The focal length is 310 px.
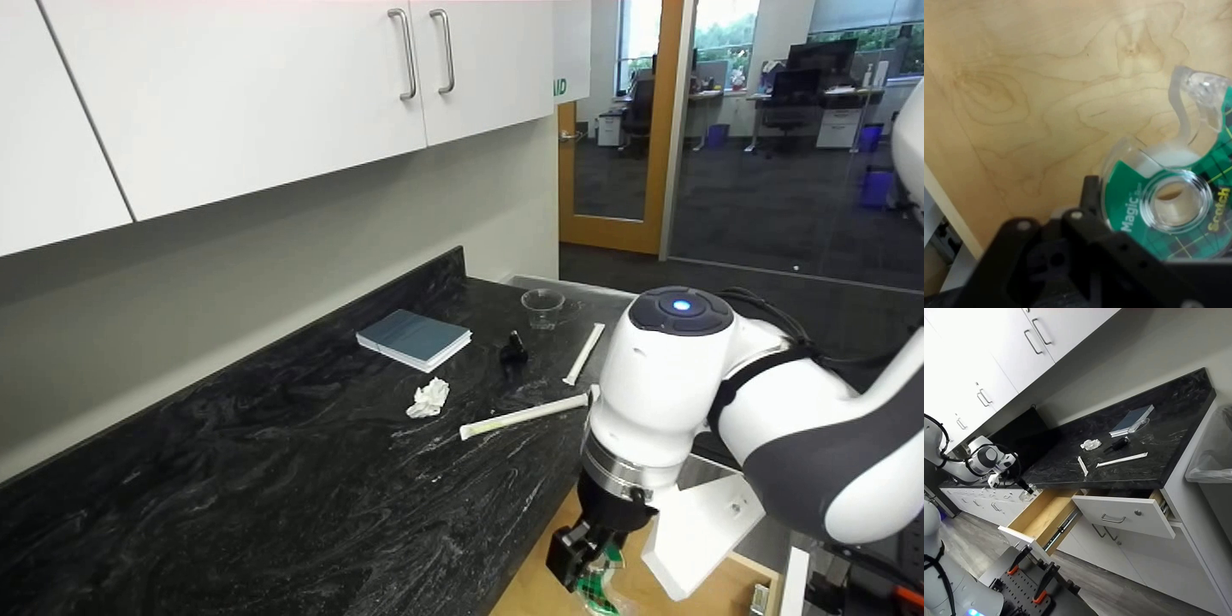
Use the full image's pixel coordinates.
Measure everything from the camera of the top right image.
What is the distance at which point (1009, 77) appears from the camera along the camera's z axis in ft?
1.040

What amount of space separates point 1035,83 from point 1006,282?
0.255 metres

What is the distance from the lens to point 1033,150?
0.354 m

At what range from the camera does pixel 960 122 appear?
0.340m

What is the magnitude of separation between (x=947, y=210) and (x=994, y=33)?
0.556 ft

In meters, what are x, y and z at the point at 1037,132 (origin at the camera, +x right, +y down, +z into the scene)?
(-0.043, -0.023, 0.344)

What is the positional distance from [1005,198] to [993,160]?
0.170 feet

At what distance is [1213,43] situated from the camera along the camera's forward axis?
299 millimetres

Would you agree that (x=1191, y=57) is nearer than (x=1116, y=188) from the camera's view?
No

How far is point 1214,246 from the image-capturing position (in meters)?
0.153

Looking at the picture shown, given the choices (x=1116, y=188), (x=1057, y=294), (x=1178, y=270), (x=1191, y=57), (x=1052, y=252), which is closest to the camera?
(x=1178, y=270)

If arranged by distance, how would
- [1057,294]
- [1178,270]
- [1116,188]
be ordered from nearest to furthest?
[1178,270]
[1116,188]
[1057,294]

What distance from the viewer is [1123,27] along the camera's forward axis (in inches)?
11.56

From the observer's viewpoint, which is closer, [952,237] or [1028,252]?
[1028,252]

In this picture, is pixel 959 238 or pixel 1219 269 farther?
pixel 959 238

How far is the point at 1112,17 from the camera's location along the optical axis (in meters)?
0.290

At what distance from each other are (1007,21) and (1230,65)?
22.2 cm

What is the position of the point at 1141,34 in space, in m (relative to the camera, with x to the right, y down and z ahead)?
(0.061, -0.114, 0.296)

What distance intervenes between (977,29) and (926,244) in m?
0.205

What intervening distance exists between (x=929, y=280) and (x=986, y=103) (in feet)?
0.633

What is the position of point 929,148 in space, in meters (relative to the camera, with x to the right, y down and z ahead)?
(-0.127, -0.005, 0.288)

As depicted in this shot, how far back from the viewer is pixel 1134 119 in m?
0.336

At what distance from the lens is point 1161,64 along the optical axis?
30.9 centimetres
